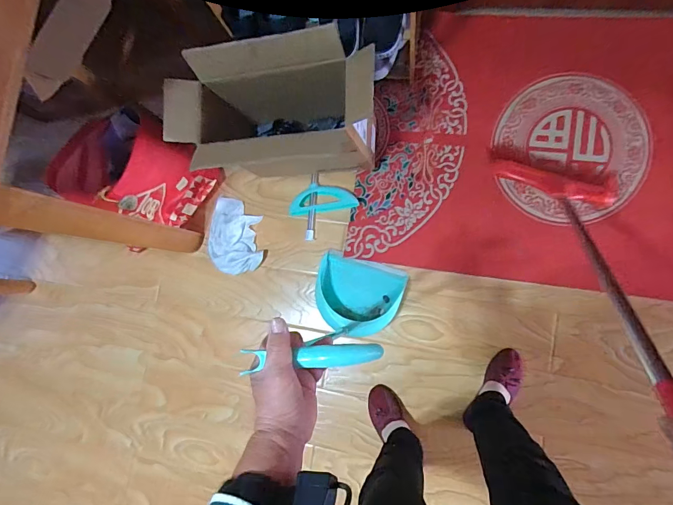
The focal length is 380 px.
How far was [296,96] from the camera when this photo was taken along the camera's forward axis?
108.1 cm

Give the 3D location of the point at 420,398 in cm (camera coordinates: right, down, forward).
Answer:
(23.5, 40.9, 107.5)

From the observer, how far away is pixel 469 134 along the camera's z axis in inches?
43.14

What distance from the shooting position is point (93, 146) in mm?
1073

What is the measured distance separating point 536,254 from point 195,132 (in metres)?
0.937

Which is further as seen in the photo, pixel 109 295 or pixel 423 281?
pixel 109 295

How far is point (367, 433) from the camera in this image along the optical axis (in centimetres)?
106.6

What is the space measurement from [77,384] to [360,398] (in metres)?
0.939

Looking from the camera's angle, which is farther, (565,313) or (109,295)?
(109,295)

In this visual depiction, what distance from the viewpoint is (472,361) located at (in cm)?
107.2

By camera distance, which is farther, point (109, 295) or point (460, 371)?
point (109, 295)

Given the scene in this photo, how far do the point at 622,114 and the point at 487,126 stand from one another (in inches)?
13.04

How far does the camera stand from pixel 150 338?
3.978ft

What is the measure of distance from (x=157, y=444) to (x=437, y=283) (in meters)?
0.972

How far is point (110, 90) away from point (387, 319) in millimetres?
976

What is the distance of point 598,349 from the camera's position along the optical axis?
100.4cm

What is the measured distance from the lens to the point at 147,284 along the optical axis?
120.7 cm

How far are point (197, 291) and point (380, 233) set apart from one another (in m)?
0.593

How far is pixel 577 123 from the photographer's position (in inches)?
40.73

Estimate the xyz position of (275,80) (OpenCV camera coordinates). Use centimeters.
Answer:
(-16.3, -46.1, 103.1)

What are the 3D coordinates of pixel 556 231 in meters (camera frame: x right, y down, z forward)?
(0.587, -0.057, 1.024)
